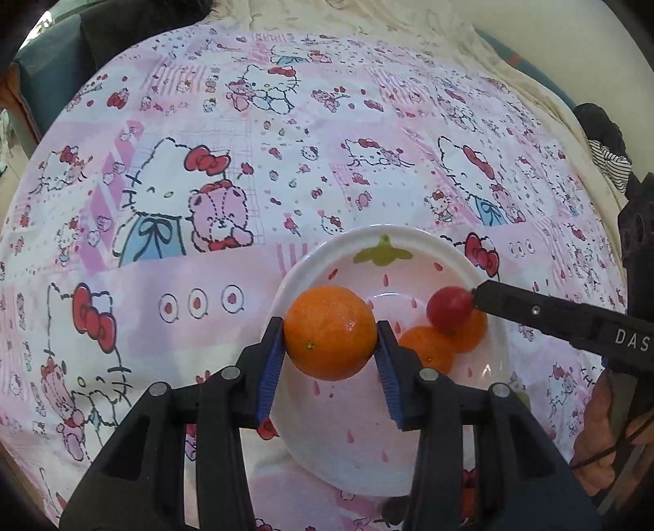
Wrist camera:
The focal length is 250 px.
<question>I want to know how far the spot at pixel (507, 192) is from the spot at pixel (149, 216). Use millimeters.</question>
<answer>391 mm</answer>
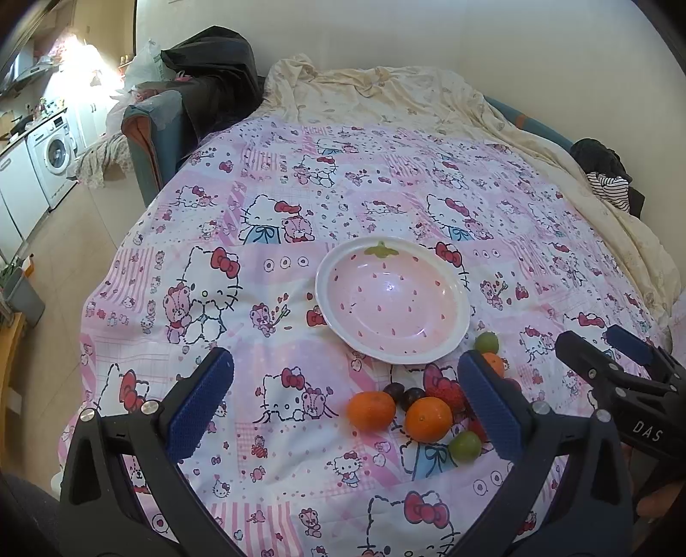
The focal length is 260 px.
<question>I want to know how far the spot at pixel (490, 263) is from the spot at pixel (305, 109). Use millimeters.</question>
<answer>1012 mm</answer>
